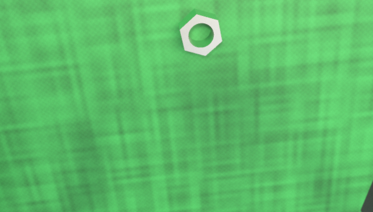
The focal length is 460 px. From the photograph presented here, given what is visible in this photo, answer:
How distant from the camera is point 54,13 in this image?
7.36 inches

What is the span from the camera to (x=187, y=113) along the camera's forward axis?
0.215 metres

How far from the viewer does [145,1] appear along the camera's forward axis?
0.617ft

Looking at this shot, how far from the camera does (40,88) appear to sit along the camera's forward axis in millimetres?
202

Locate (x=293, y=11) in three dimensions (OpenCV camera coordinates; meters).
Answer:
(0.046, -0.040, 0.196)

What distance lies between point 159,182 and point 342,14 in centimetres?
11.8

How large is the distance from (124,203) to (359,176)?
0.407ft

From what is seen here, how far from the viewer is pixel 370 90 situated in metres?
0.218

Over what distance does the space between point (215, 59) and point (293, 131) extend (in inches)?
2.21

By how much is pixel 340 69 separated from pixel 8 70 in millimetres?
149

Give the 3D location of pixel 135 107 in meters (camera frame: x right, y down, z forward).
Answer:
(-0.024, 0.001, 0.211)

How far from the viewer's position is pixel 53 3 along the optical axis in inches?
7.28

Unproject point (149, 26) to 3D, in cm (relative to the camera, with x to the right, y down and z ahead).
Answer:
(-1.6, -3.4, 19.3)

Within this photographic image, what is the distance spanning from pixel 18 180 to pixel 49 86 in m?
0.056

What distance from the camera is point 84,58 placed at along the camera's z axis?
198 millimetres

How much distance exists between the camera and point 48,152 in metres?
0.218

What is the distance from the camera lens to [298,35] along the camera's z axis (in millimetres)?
202
